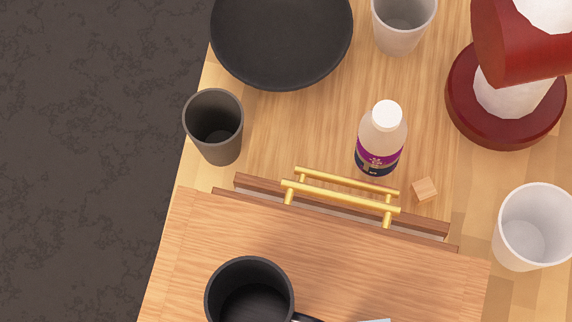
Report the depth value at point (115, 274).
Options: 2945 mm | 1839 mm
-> 1839 mm
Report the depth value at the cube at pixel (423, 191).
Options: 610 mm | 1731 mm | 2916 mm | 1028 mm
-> 1028 mm
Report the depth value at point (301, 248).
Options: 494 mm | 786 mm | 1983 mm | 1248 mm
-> 786 mm
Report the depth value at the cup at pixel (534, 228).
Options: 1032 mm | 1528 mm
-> 1032 mm
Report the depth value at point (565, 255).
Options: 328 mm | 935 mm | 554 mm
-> 935 mm
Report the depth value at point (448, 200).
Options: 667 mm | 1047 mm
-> 1047 mm
